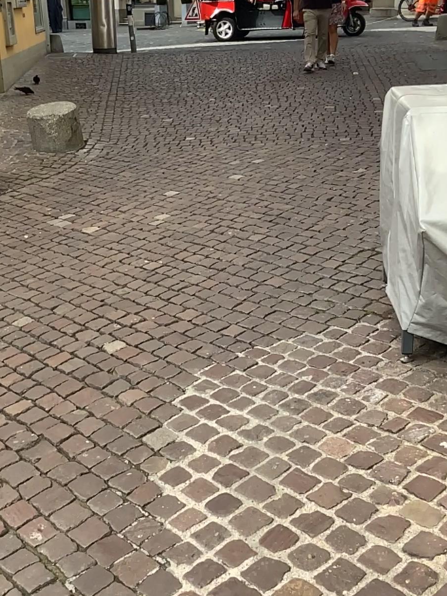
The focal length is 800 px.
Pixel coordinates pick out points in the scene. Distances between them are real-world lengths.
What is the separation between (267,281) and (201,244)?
771 mm

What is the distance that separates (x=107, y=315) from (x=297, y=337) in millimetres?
970

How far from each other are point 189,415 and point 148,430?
6.4 inches

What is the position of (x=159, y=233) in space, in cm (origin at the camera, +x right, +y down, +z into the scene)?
(-39, -40, 491)

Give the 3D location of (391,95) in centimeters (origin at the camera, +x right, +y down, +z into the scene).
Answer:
(61, -74, 294)

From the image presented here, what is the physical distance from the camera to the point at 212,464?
2.56 metres

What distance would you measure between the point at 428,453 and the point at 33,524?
1.22m

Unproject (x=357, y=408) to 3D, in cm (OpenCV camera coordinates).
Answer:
(46, 38, 279)

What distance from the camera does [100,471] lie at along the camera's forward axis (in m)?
2.57

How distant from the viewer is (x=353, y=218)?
15.6 ft

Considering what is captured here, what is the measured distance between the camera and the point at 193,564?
2.12 meters

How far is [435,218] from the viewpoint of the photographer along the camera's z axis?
2637 mm

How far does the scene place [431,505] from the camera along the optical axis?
2.26m

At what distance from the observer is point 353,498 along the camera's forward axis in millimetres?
2328

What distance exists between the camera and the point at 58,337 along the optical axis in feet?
11.8

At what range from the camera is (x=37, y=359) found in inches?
134
